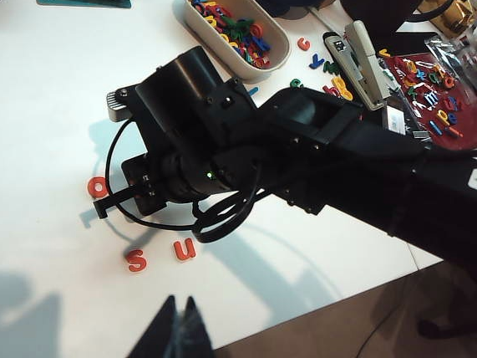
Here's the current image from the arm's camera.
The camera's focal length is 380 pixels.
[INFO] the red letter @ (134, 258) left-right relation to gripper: Left
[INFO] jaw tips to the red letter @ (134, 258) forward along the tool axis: 25.3cm
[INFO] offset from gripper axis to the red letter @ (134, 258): Left 8.5cm, down 22.5cm
